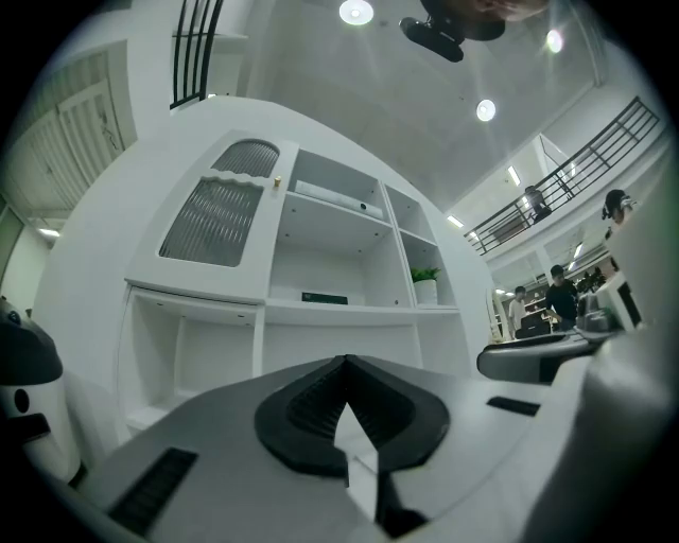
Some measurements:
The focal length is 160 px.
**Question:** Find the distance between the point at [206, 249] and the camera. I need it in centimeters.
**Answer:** That's 25.7 cm.

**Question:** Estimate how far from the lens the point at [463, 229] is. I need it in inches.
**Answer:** Somewhere near 159.7 in.

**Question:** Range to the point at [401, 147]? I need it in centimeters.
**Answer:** I'd estimate 307.4 cm.

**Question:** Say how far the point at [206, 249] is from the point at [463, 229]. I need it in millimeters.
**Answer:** roughly 5587 mm

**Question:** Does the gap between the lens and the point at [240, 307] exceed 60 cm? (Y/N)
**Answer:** N

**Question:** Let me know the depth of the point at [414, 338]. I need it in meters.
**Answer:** Around 0.706 m.

